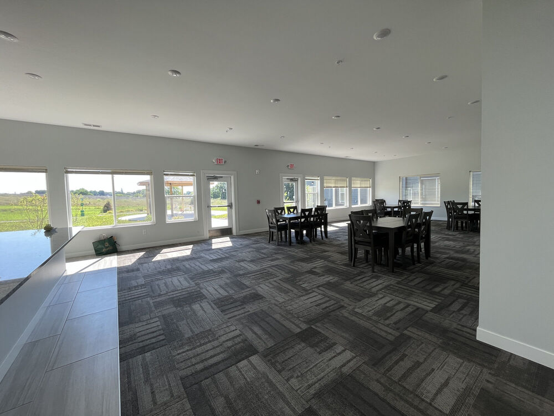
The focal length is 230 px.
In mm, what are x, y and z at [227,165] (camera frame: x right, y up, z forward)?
(-1504, 1317, 6992)

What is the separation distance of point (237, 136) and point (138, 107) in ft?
8.06

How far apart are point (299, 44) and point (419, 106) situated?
2.98 meters

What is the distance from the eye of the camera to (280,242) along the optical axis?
6.09m

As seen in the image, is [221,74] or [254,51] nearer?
[254,51]

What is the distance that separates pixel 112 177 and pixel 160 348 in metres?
4.87

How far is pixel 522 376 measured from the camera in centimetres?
155

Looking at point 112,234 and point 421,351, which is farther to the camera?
point 112,234

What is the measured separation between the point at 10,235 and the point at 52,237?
20.5 inches

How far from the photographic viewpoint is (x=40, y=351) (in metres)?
2.02

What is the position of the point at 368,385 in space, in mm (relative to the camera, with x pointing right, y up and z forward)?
(612, -1190, 1532)

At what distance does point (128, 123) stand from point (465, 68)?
570cm

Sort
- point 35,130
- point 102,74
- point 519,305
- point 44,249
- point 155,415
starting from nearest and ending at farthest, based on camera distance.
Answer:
point 155,415, point 519,305, point 44,249, point 102,74, point 35,130

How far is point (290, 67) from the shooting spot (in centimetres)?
273

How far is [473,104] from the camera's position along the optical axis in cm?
405

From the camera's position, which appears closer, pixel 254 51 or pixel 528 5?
pixel 528 5

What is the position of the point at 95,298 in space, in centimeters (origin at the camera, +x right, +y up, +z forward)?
(-240, -120, 301)

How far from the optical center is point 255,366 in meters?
1.73

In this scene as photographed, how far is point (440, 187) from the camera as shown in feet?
30.3

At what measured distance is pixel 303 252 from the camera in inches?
196

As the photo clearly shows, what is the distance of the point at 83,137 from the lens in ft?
16.4

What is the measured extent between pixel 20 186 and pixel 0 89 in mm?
2246

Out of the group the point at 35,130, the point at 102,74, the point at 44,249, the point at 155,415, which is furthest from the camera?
the point at 35,130
